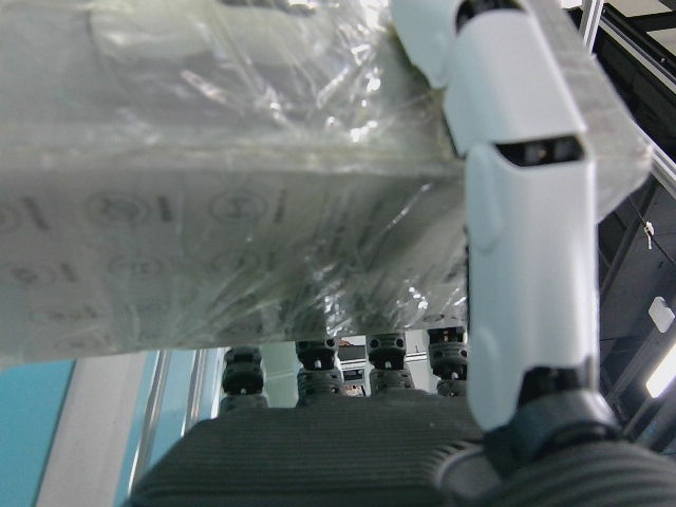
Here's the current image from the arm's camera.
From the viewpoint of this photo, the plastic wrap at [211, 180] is 0.093 meters away.
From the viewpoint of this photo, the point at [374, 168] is 0.099 meters away.
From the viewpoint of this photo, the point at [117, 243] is 0.105 meters away.
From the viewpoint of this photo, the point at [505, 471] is 0.077 meters away.
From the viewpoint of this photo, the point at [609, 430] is 0.074 meters away.
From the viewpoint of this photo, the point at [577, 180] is 0.079 meters away.
